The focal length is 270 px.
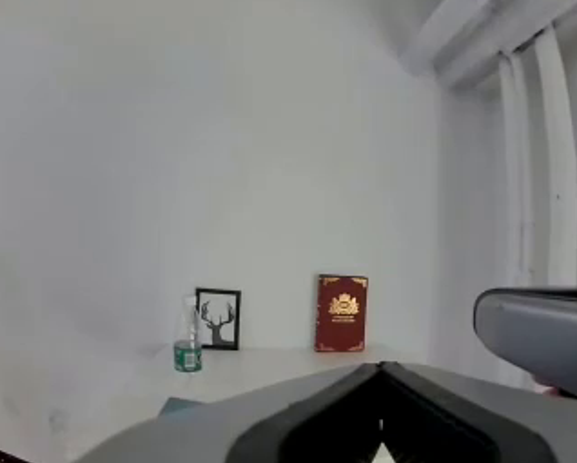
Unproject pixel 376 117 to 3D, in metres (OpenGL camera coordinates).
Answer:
(0.332, 0.461, -0.998)

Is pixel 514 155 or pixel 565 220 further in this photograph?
pixel 514 155

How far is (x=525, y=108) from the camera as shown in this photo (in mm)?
650

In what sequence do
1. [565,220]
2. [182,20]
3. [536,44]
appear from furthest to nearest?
1. [182,20]
2. [536,44]
3. [565,220]

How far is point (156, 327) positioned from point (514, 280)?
118.9cm

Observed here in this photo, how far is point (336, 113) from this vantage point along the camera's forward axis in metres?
0.99

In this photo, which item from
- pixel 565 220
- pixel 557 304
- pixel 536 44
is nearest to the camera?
pixel 557 304

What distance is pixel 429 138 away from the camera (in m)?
1.01

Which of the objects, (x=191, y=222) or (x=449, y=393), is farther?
(x=191, y=222)

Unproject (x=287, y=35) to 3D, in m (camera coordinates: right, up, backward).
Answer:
(-0.045, 0.799, -1.001)

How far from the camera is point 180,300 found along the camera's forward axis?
913 mm

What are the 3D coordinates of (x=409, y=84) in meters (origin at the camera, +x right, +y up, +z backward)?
(0.495, 0.653, -1.020)

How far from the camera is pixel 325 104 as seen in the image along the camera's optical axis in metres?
0.99

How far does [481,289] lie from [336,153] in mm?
853

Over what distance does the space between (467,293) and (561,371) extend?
1.14 m

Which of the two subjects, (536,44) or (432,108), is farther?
(432,108)

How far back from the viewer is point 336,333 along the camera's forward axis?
2.921 feet

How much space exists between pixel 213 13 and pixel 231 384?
4.326ft

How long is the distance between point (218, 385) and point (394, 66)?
1.32 metres

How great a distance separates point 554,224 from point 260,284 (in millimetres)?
945

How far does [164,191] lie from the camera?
934mm

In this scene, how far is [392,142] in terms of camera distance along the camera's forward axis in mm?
994

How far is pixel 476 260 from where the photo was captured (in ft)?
3.21
